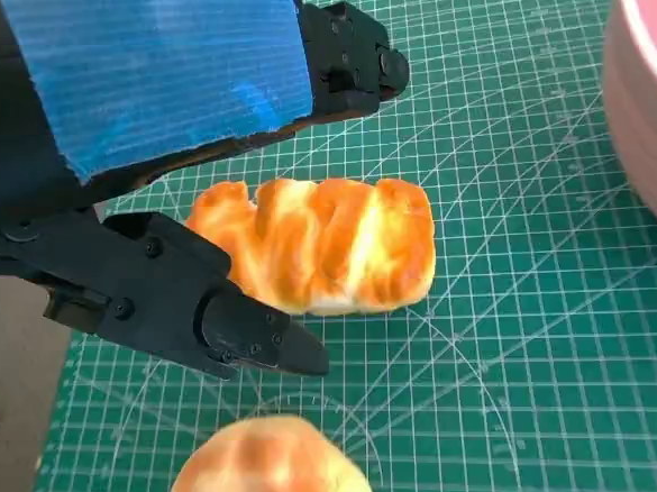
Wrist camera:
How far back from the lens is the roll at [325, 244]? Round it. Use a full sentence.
From where the picture was taken, the roll at [325, 244] is about 16 cm away.
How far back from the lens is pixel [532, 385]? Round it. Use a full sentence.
From where the picture was taken, pixel [532, 385] is about 18 cm away.
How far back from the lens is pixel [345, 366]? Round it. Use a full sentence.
From where the picture was taken, pixel [345, 366] is about 20 cm away.
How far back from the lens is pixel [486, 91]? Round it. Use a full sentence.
From where the picture was taken, pixel [486, 91] is about 25 cm away.
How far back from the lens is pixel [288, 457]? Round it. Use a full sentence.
From where the picture was taken, pixel [288, 457] is about 14 cm away.
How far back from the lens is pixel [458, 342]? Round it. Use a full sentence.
From where the picture was taken, pixel [458, 342] is about 19 cm away.
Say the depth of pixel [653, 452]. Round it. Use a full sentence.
The range from the camera to pixel [653, 452] is 17 cm.
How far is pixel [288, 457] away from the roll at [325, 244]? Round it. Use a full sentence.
The distance of pixel [288, 457] from the roll at [325, 244] is about 7 cm.
